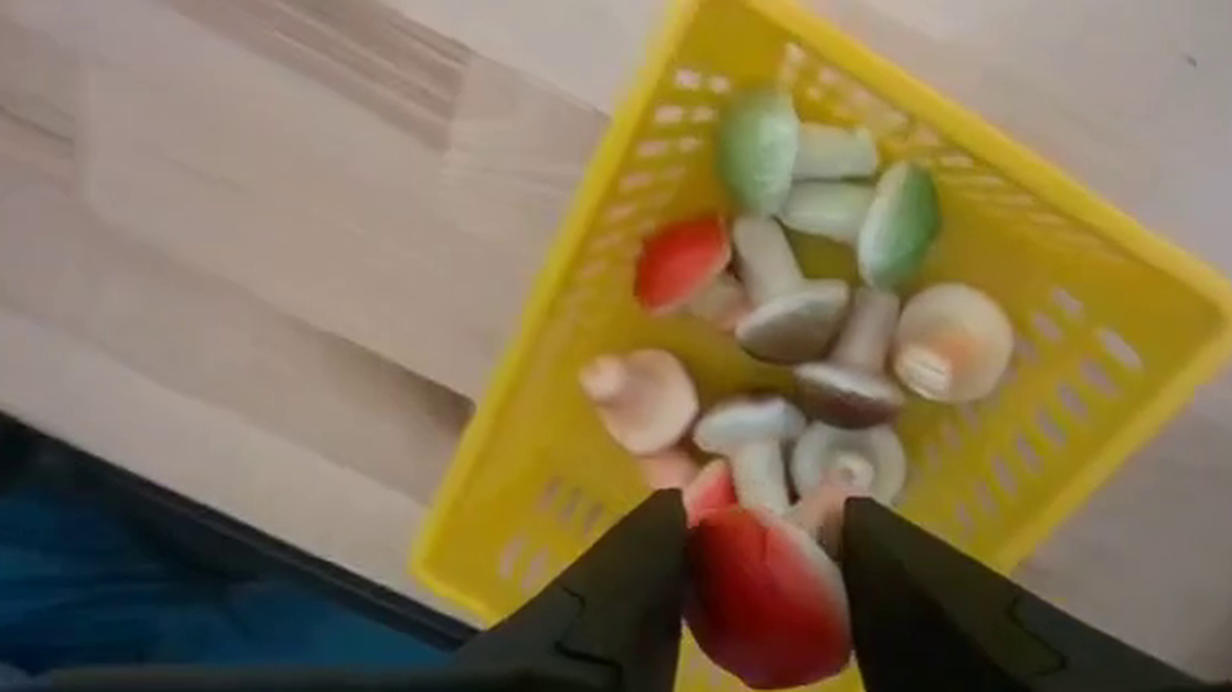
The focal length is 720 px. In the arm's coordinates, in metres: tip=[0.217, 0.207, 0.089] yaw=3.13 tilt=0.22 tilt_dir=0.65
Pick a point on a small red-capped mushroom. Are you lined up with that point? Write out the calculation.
Small red-capped mushroom: pixel (766, 611)
Where the gripper would land: (774, 521)
Offset right in the image ≈ 0.001 m
Offset up in the image ≈ 0.004 m
Image right, in the arm's axes = (cos(yaw), sin(yaw)) = (cos(3.13), sin(3.13)) = (-1.000, 0.012)
Image up, in the arm's axes = (-sin(yaw), cos(yaw)) = (-0.012, -1.000)
Move = offset right × image right + offset up × image up = 0.001 × (-1.000, 0.012) + 0.004 × (-0.012, -1.000) = (-0.001, -0.004) m
New position = tip + move = (0.217, 0.207) + (-0.001, -0.004) = (0.216, 0.203) m
Distance to move = √((-0.001)² + (-0.004)²) = 0.004 m
Lined up (within 0.02 m)? 0.004 < 0.02, so yes
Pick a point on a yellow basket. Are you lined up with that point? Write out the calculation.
Yellow basket: pixel (1129, 315)
Where the gripper would land: (774, 521)
Offset right in the image ≈ 0.064 m
Offset up in the image ≈ 0.017 m
Image right, in the arm's axes = (cos(yaw), sin(yaw)) = (cos(3.13), sin(3.13)) = (-1.000, 0.012)
Image up, in the arm's axes = (-sin(yaw), cos(yaw)) = (-0.012, -1.000)
Move = offset right × image right + offset up × image up = 0.064 × (-1.000, 0.012) + 0.017 × (-0.012, -1.000) = (-0.064, -0.016) m
New position = tip + move = (0.217, 0.207) + (-0.064, -0.016) = (0.153, 0.191) m
Distance to move = √((-0.064)² + (-0.016)²) = 0.066 m
Lined up (within 0.02 m)? 0.066 ≥ 0.02, so no
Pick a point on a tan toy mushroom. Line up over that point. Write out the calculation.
Tan toy mushroom: pixel (638, 383)
Where the gripper would land: (774, 521)
Offset right in the image ≈ -0.040 m
Offset up in the image ≈ -0.013 m, ignoring height (the point only appears above the landing spot because of the viewpoint)
Image right, in the arm's axes = (cos(yaw), sin(yaw)) = (cos(3.13), sin(3.13)) = (-1.000, 0.012)
Image up, in the arm's axes = (-sin(yaw), cos(yaw)) = (-0.012, -1.000)
Move = offset right × image right + offset up × image up = -0.040 × (-1.000, 0.012) + (-0.013) × (-0.012, -1.000) = (0.040, 0.013) m
New position = tip + move = (0.217, 0.207) + (0.040, 0.013) = (0.257, 0.220) m
Distance to move = √(0.040² + 0.013²) = 0.042 m
Lined up before moving (within 0.02 m)? 0.042 ≥ 0.02, so no
